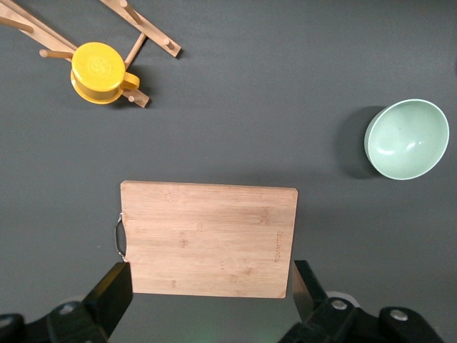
To pick up the cutting board, how wide is it across?
[A] 326 millimeters
[B] 1085 millimeters
[C] 595 millimeters
[A] 326 millimeters
